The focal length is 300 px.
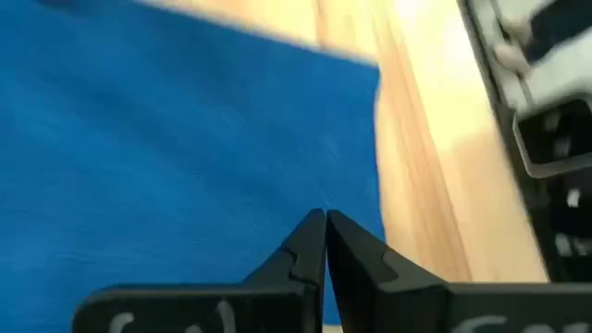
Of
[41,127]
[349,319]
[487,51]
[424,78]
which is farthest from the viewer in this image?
[487,51]

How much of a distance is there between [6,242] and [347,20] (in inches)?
7.49

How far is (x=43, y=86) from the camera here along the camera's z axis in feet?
0.37

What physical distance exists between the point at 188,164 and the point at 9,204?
2.26 inches

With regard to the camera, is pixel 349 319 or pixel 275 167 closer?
pixel 349 319

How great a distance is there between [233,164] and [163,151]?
0.093 ft

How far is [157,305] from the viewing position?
0.115 ft

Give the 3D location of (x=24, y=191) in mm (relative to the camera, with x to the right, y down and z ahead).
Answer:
(-93, 7, 100)

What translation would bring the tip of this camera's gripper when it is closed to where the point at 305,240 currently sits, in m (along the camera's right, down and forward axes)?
(-0.008, -0.001, -0.032)

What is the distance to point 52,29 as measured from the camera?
0.12 m

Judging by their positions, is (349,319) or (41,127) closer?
(349,319)

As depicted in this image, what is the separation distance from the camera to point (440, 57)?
0.21m

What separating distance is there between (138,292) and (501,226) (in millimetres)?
203

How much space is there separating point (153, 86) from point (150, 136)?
23mm

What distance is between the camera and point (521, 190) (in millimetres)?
195

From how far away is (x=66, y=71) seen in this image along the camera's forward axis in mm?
116

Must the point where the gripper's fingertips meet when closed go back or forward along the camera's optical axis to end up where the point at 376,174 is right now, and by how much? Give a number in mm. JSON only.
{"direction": "forward", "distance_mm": 47}

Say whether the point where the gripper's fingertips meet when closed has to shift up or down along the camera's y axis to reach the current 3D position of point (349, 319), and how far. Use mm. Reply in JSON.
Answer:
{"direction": "down", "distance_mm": 19}

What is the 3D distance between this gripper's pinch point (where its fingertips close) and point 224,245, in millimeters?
42

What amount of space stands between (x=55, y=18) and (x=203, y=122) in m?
0.07

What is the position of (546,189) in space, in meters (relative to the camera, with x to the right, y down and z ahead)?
(0.167, 0.013, 0.199)

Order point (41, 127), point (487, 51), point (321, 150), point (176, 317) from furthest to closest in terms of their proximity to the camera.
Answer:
1. point (487, 51)
2. point (321, 150)
3. point (41, 127)
4. point (176, 317)

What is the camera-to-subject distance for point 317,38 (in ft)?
0.56

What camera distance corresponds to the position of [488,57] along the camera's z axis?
22.7 centimetres

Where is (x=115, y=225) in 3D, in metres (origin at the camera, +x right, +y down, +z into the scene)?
(-0.066, 0.020, 0.107)

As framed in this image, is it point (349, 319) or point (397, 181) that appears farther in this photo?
point (397, 181)

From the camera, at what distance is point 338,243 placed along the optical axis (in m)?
0.08
